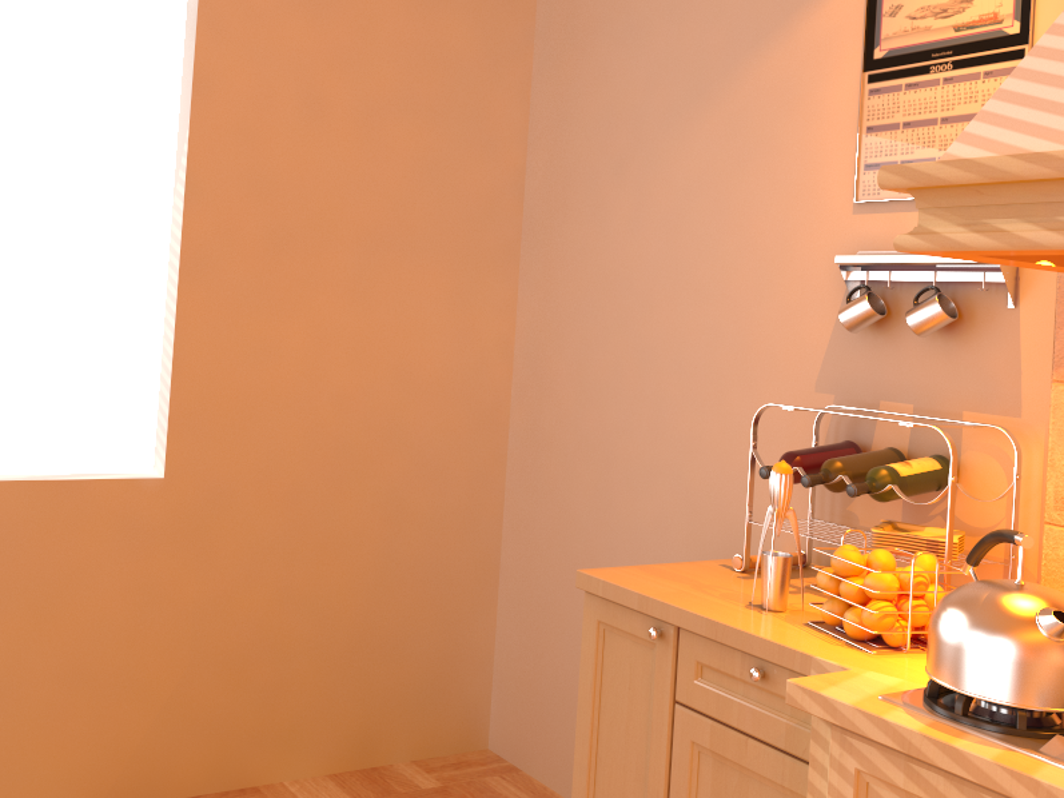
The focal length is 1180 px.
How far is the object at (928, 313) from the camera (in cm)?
247.3
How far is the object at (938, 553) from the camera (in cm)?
233.7
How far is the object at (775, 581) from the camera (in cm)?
228.5
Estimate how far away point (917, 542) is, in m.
2.333
